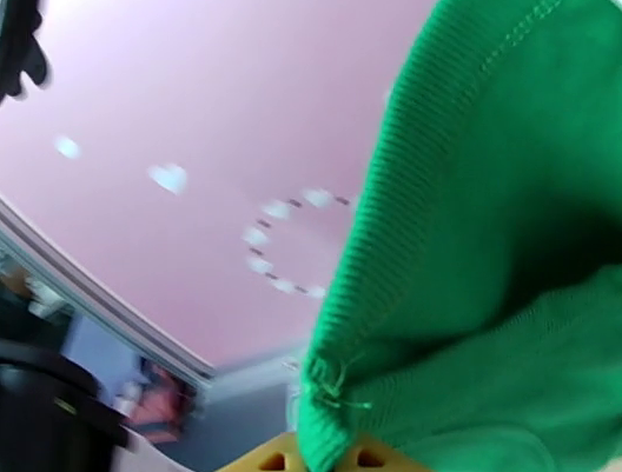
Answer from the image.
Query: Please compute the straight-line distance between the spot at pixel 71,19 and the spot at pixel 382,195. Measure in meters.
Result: A straight line from the spot at pixel 71,19 to the spot at pixel 382,195 would be 0.411 m long.
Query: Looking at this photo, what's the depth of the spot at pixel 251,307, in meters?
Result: In this image, the depth of the spot at pixel 251,307 is roughly 0.633 m.
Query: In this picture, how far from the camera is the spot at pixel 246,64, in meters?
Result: The distance from the camera to the spot at pixel 246,64 is 0.407 m.
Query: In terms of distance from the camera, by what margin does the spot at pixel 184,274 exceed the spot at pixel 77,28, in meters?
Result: Along the optical axis, the spot at pixel 184,274 is offset behind the spot at pixel 77,28 by 0.216 m.
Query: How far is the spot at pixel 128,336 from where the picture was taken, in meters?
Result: Seen from the camera, the spot at pixel 128,336 lies at a depth of 0.640 m.
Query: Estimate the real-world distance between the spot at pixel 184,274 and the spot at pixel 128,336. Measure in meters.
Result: A straight line from the spot at pixel 184,274 to the spot at pixel 128,336 would be 0.140 m long.
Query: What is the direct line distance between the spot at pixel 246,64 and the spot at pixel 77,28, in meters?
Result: The Euclidean distance from the spot at pixel 246,64 to the spot at pixel 77,28 measures 0.162 m.
